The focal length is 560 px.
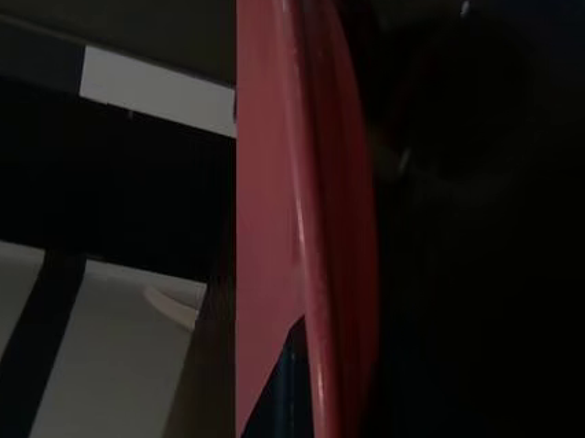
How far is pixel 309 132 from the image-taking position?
3.11 inches

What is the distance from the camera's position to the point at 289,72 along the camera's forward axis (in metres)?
0.084

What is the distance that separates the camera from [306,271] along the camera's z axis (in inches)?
2.92

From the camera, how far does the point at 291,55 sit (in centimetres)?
8.4

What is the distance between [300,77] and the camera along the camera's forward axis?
83mm

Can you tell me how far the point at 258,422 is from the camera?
7.6 centimetres

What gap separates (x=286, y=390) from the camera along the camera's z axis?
0.074 metres

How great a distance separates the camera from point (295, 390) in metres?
0.074

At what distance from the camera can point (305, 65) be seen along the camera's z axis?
0.084m

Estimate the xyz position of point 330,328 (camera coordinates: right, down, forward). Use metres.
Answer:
(0.005, 0.015, 0.073)

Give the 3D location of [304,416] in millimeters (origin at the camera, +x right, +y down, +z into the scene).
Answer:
(2, 26, 72)
